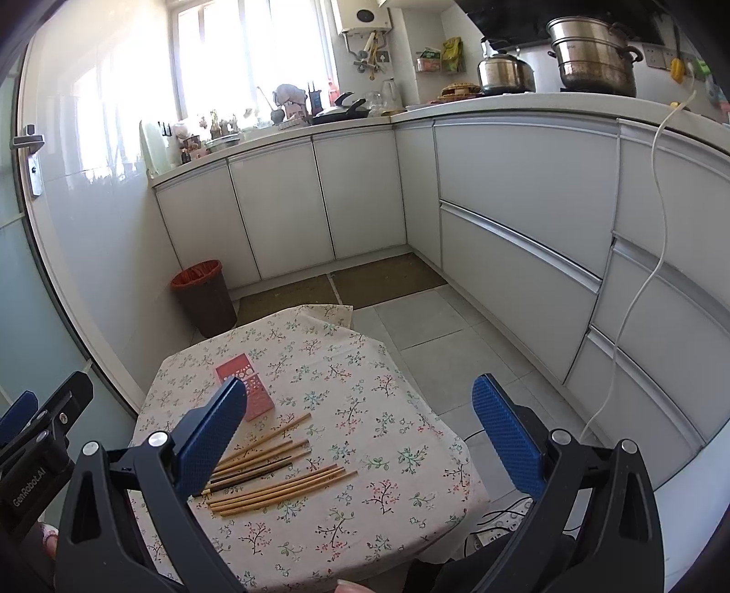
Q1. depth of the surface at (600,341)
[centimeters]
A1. Roughly 45.0 centimeters

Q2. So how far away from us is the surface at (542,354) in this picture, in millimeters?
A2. Roughly 674 millimeters

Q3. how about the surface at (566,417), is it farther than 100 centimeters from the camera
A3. No

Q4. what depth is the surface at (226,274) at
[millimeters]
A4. Roughly 1340 millimeters

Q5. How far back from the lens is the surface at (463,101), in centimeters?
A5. Roughly 62.3 centimeters

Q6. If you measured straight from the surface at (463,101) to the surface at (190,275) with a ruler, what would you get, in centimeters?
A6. Roughly 133.6 centimeters

